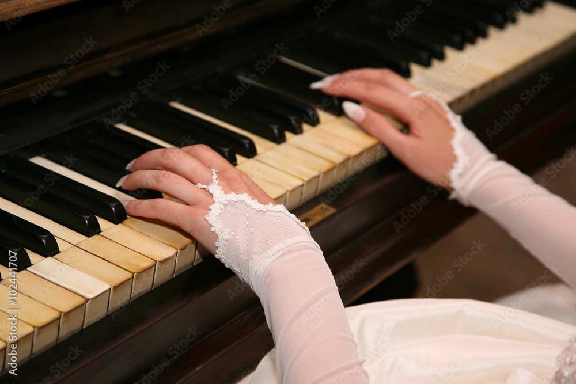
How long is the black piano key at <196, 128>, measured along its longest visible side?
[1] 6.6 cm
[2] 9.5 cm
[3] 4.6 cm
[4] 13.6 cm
[2]
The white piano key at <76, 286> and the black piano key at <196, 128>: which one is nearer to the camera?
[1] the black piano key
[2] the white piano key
[2]
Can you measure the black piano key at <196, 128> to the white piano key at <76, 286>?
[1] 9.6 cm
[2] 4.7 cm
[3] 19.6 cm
[3]
